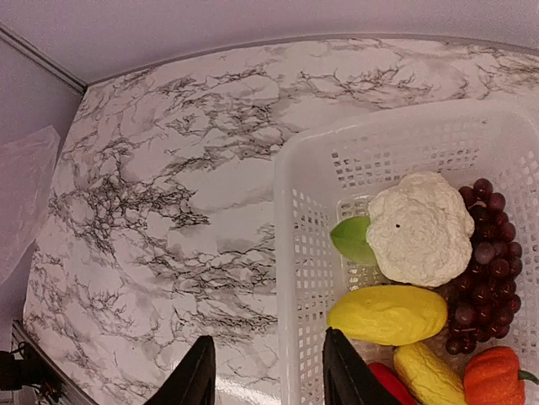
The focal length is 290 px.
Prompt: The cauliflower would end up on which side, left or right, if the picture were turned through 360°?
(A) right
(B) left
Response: A

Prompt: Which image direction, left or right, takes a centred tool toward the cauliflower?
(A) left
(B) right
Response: B

